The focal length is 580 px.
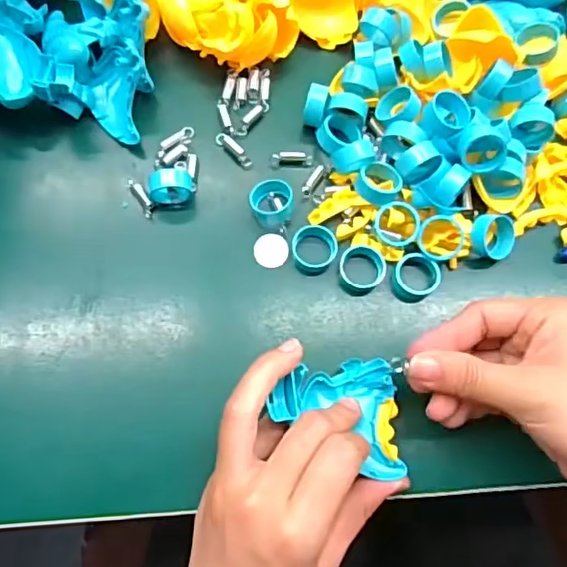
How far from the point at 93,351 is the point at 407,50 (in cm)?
25.7

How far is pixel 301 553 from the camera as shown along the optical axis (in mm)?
245

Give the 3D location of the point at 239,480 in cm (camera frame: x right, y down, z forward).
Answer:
(-2.0, 8.7, 26.1)

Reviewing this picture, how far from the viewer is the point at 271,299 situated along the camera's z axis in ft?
1.083

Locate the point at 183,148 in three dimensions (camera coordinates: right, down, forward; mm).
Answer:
(-61, -83, 346)

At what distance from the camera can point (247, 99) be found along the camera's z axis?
1.183ft

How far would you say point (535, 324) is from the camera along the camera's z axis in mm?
276

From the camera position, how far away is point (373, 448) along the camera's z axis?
0.966ft

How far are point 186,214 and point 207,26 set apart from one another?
0.369ft

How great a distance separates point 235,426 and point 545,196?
9.10 inches

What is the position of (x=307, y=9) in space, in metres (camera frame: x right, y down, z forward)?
(0.016, -0.175, 0.360)

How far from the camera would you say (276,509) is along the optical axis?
24.7 centimetres

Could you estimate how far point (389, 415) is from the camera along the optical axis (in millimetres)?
296

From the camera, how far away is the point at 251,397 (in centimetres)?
26.6

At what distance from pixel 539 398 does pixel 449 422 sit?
47 mm

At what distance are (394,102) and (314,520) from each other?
0.773 feet

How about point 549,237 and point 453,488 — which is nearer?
point 453,488

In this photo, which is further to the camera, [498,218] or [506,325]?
[498,218]

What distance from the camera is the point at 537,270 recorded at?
1.119 feet

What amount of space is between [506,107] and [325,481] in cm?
24.6

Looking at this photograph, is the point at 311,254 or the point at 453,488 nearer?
the point at 453,488
